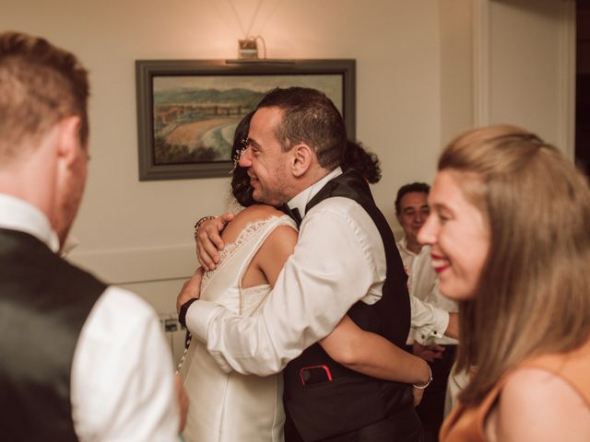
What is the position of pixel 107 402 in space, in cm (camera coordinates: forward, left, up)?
(103, 27, -26)

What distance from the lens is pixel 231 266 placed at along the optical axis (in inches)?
81.3

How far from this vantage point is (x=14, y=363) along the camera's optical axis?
1.03 m

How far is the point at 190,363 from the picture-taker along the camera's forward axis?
7.29ft

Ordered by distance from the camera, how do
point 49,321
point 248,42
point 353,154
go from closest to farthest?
point 49,321, point 353,154, point 248,42

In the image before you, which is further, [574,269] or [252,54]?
[252,54]

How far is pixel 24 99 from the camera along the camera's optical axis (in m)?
1.10

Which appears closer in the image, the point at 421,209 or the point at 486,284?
the point at 486,284

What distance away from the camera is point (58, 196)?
45.0 inches

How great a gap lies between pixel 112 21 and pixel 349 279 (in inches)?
110

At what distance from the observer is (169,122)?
4.21m

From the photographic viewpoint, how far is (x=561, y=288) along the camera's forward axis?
1214 millimetres

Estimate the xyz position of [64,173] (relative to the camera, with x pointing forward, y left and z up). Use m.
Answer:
(1.14, 0.36, 0.07)

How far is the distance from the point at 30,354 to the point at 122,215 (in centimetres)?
324

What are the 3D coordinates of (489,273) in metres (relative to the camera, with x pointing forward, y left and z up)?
(1.25, -0.34, -0.09)

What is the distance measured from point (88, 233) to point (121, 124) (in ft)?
2.12

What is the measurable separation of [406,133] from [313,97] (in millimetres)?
2747

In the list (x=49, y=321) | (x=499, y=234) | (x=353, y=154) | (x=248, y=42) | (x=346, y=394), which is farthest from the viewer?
(x=248, y=42)

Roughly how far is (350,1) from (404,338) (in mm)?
2950

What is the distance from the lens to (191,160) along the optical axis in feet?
14.1

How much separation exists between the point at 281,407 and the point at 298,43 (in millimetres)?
2787

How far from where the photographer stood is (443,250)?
131 centimetres

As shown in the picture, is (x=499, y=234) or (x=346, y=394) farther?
(x=346, y=394)
